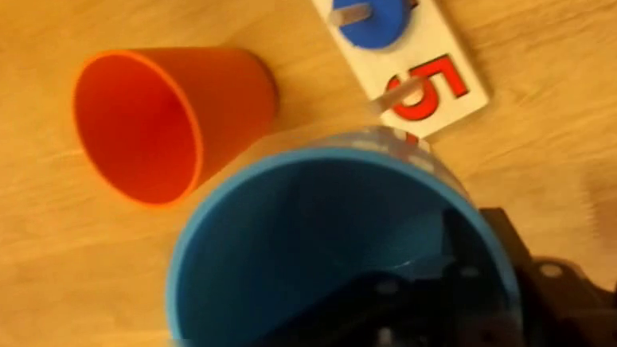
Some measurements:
<question>Length of the straight line joining the blue cup at (305, 234) and the spot at (25, 132)? No need to be exact.</question>
<answer>13 inches.</answer>
<question>Length of the straight line joining the spot at (474, 309) and the spot at (358, 118)? No need to be exact.</question>
<answer>9 inches.</answer>
<question>Length of the straight line joining the spot at (512, 339) and the spot at (209, 317)? No need to be exact.</question>
<answer>3 inches.</answer>
<question>Length of the straight line joining the spot at (142, 174) and the spot at (325, 130)? No need to be exact.</question>
<answer>4 inches.</answer>
<question>Depth check: which is nearer the camera, the blue cup at (305, 234) or the spot at (358, 118)?</question>
<answer>The blue cup at (305, 234).</answer>
